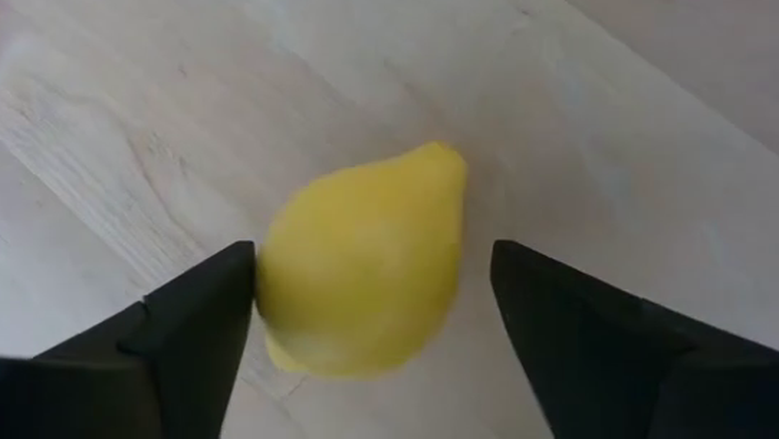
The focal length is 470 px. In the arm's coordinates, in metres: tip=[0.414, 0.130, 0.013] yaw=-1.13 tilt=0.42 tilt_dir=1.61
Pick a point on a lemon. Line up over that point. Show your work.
Lemon: at (365, 262)
Going straight down, the gripper lands at: (378, 264)
Gap right in the picture ≈ 0.002 m
Gap up in the picture ≈ 0.007 m
Picture right, in the arm's axes = (cos(yaw), sin(yaw)) = (cos(-1.13), sin(-1.13)) = (0.427, -0.904)
Picture up, in the arm's axes = (-sin(yaw), cos(yaw)) = (0.904, 0.427)
Move = gap right · picture right + gap up · picture up = 0.002 · (0.427, -0.904) + 0.007 · (0.904, 0.427) = (0.007, 0.001) m
Goal = tip + move = (0.414, 0.130) + (0.007, 0.001) = (0.421, 0.131) m
Distance to move = √(0.007² + 0.001²) = 0.007 m
Lined up before the move (within 0.02 m)? 0.007 < 0.02, so yes
